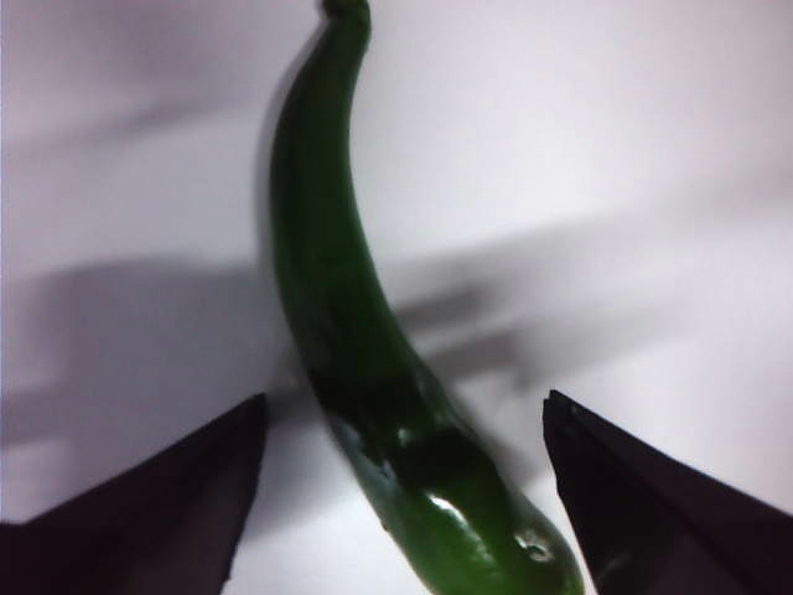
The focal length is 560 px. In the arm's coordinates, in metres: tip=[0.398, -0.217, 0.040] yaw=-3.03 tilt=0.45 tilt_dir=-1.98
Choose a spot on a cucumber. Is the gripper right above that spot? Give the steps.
Cucumber: pixel (371, 372)
Where the gripper would land: (405, 412)
Offset right in the image ≈ -0.010 m
Offset up in the image ≈ 0.010 m
Image right, in the arm's axes = (cos(yaw), sin(yaw)) = (cos(-3.03), sin(-3.03)) = (-0.994, -0.111)
Image up, in the arm's axes = (-sin(yaw), cos(yaw)) = (0.111, -0.994)
Move = offset right × image right + offset up × image up = -0.010 × (-0.994, -0.111) + 0.010 × (0.111, -0.994) = (0.011, -0.009) m
New position = tip + move = (0.398, -0.217) + (0.011, -0.009) = (0.409, -0.226) m
Length of the move = √(0.011² + (-0.009)²) = 0.014 m
Lined up (within 0.02 m)? 0.014 < 0.02, so yes
